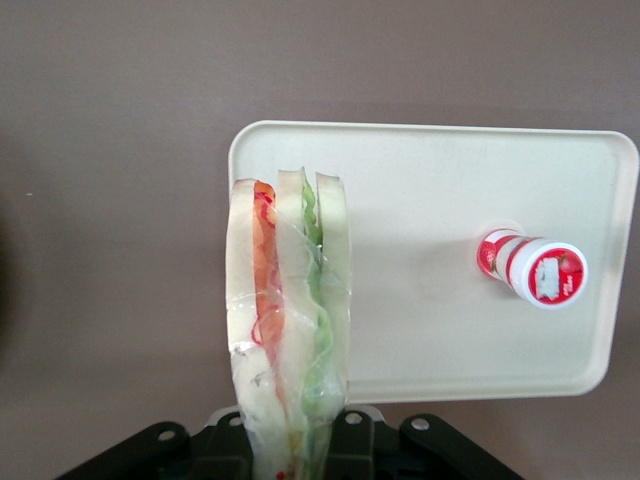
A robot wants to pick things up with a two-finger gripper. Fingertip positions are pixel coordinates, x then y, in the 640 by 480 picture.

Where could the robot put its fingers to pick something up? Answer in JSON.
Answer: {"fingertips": [[512, 307], [549, 226]]}

